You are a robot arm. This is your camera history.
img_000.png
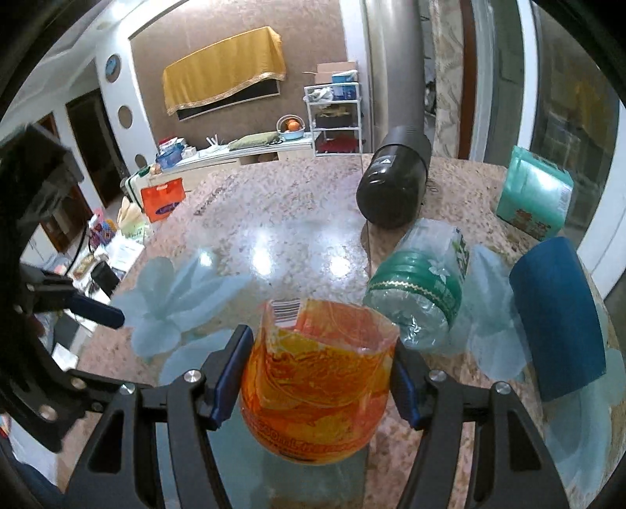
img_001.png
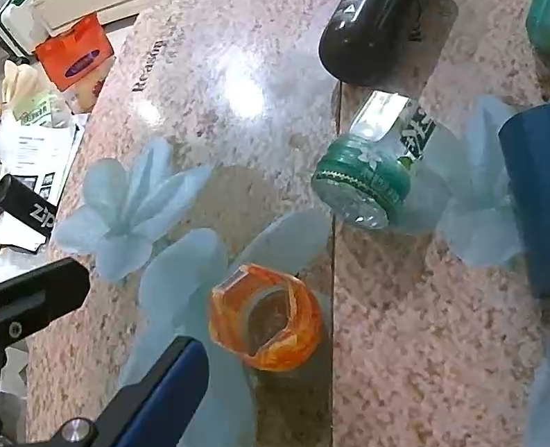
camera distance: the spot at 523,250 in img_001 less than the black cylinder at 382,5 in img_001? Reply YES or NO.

YES.

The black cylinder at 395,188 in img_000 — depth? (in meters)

Approx. 0.209 meters.

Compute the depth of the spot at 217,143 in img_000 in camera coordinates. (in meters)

Approx. 1.814 meters.

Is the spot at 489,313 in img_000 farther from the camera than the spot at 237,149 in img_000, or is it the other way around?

The spot at 237,149 in img_000.

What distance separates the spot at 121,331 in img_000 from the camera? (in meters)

Approx. 0.196 meters.

